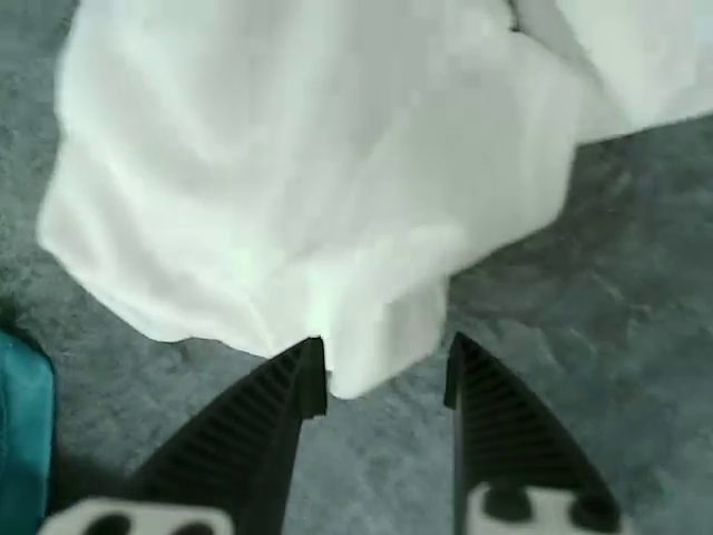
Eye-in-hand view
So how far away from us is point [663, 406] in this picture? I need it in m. 0.201 metres
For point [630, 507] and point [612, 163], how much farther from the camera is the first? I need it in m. 0.044 metres
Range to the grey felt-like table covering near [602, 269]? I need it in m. 0.184 metres
